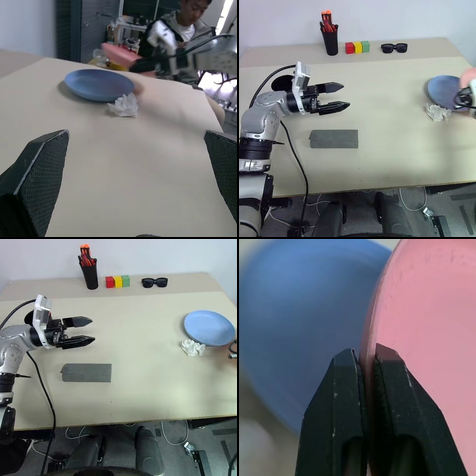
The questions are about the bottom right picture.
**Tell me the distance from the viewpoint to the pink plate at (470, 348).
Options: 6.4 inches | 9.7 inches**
6.4 inches

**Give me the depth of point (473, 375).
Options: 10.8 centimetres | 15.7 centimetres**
15.7 centimetres

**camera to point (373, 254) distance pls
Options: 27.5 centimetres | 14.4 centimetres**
27.5 centimetres

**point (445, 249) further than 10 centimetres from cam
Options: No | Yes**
Yes

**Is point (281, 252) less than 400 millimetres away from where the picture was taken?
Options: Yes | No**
Yes

